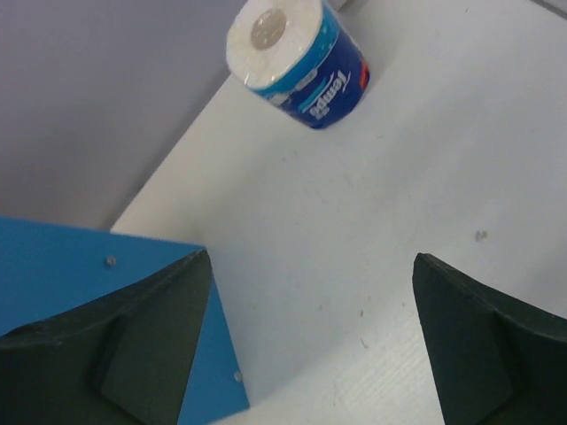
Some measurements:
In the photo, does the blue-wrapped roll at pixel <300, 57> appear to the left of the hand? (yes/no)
Yes.
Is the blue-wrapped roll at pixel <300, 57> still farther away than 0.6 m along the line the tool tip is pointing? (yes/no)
No.
